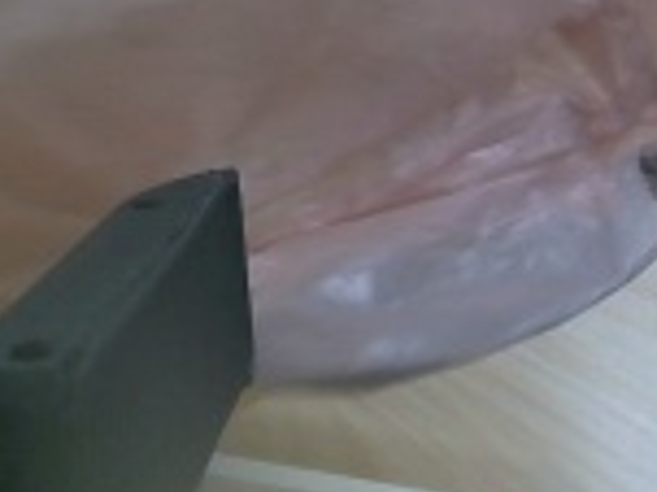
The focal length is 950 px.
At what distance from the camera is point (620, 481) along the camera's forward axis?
0.965ft

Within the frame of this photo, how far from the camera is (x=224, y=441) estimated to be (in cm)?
32.6

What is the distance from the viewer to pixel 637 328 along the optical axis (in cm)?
31.3

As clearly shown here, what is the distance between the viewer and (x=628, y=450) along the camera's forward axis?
297 mm

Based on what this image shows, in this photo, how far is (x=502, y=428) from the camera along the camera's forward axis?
30.9 cm
